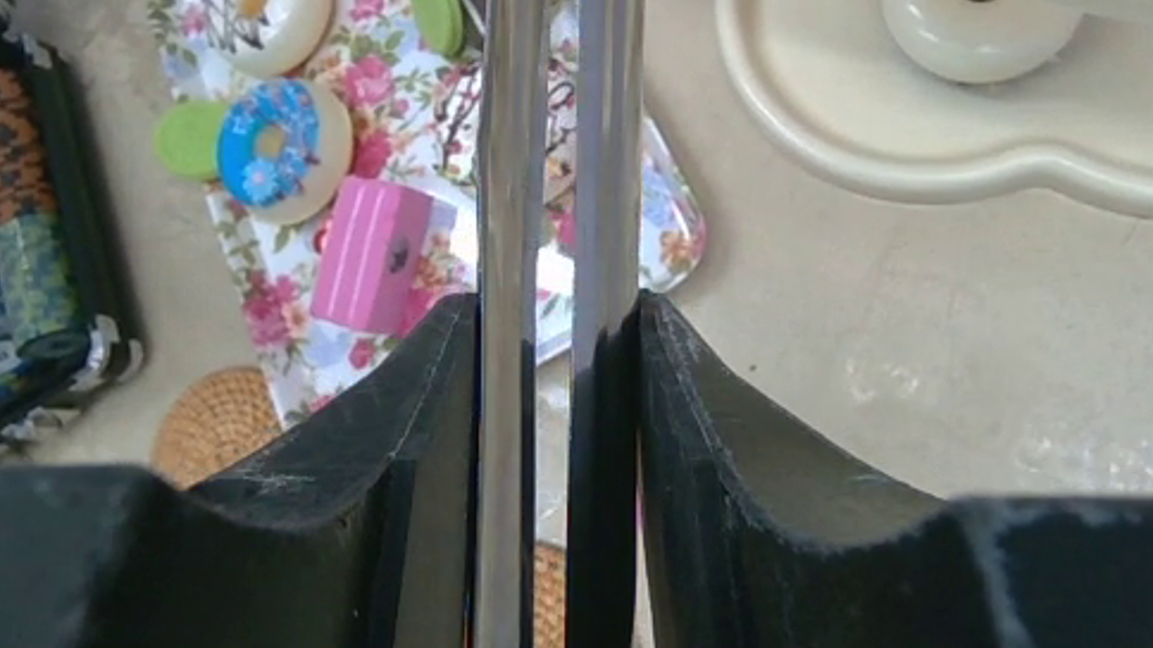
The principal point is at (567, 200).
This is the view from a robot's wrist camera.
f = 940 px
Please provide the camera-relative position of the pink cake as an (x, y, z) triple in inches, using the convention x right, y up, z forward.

-3.1, -0.3, 16.0

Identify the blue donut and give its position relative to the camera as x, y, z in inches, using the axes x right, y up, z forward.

-5.5, 0.4, 16.8

